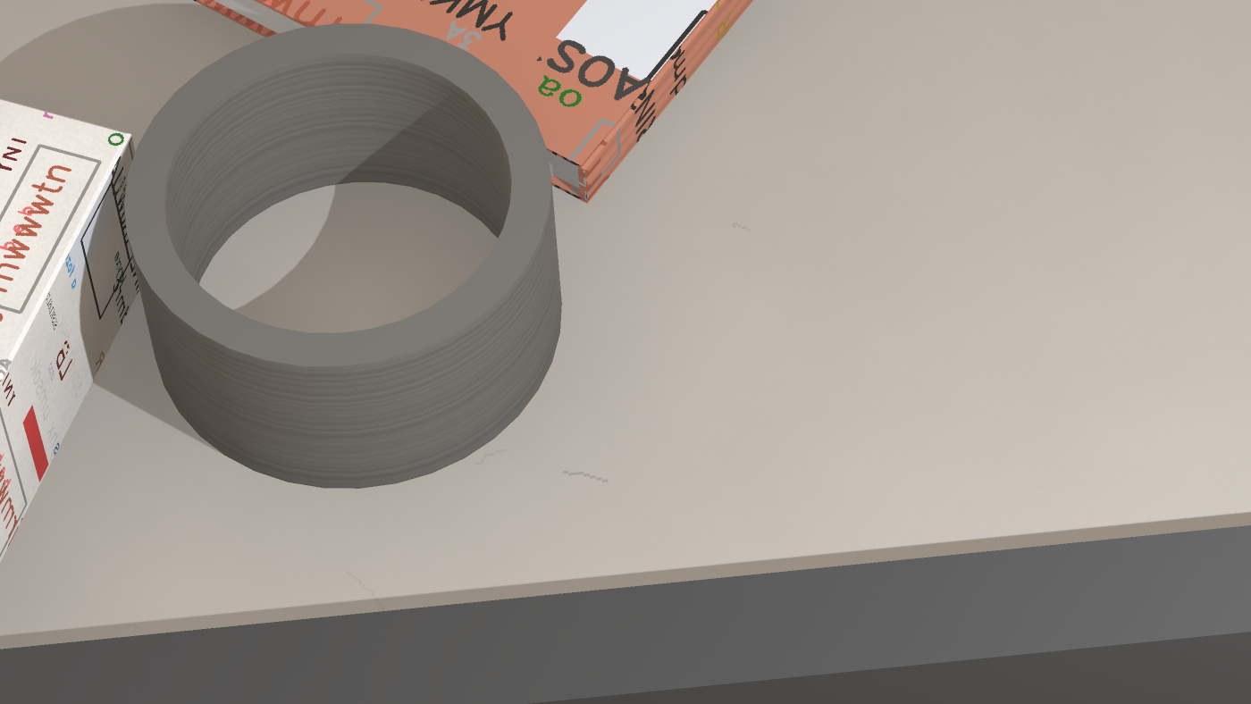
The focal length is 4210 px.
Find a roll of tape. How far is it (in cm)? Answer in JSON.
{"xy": [315, 138], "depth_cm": 96.4}
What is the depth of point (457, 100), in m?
0.939
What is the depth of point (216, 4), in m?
1.010
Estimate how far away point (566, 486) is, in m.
0.930
